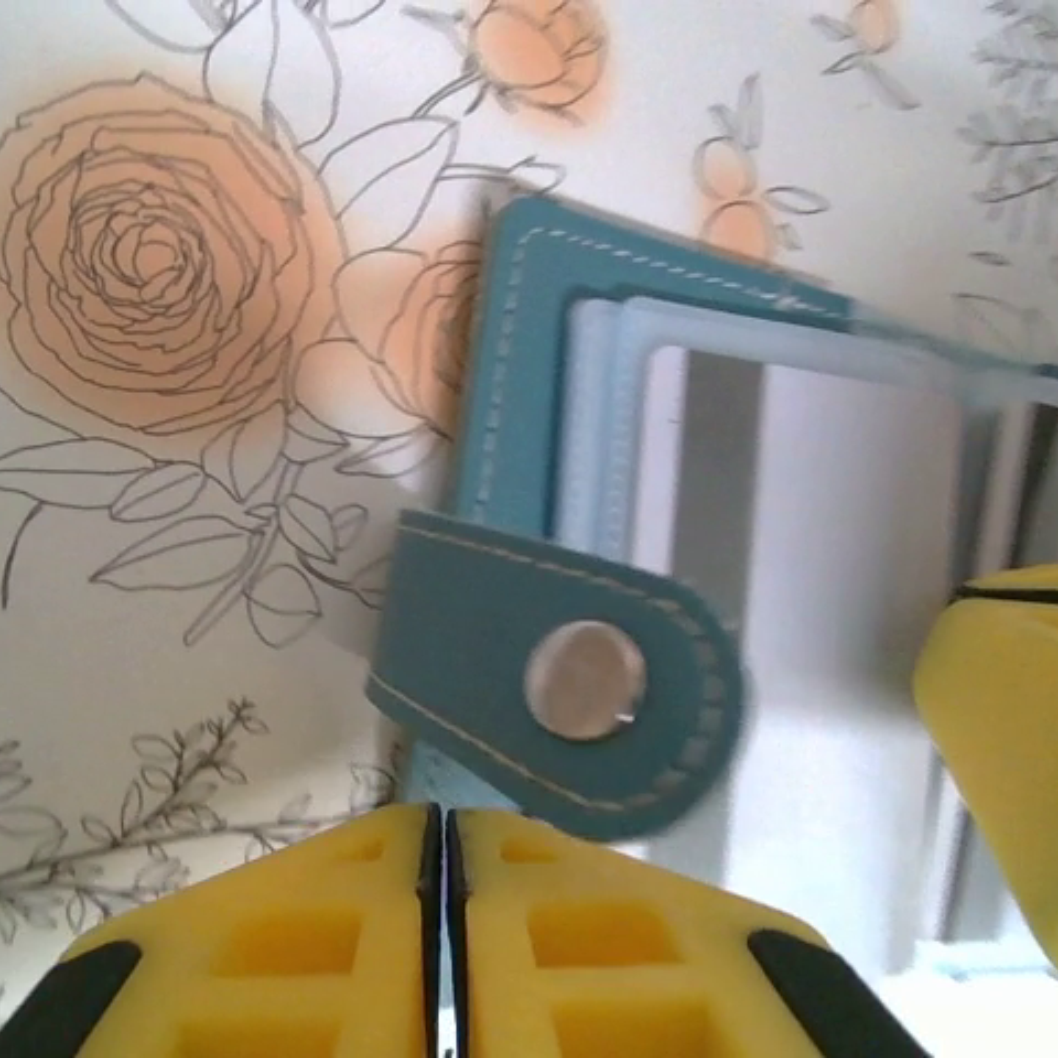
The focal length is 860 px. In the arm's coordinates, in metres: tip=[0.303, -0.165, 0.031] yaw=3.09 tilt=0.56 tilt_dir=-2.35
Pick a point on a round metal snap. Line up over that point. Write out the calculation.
Round metal snap: pixel (583, 677)
Going straight down, the gripper lands at: (391, 793)
Offset right in the picture ≈ -0.001 m
Offset up in the picture ≈ 0.025 m
Picture right, in the arm's axes = (cos(yaw), sin(yaw)) = (cos(3.09), sin(3.09)) = (-0.999, 0.052)
Picture up, in the arm's axes = (-sin(yaw), cos(yaw)) = (-0.052, -0.999)
Move = offset right * picture right + offset up * picture up = -0.001 * (-0.999, 0.052) + 0.025 * (-0.052, -0.999) = (0.000, -0.025) m
Goal = tip + move = (0.303, -0.165) + (0.000, -0.025) = (0.303, -0.190) m
Distance to move = sqrt(0.000^2 + (-0.025)^2) = 0.025 m
Already lined up (within 0.02 m)? 0.025 >= 0.02, so no
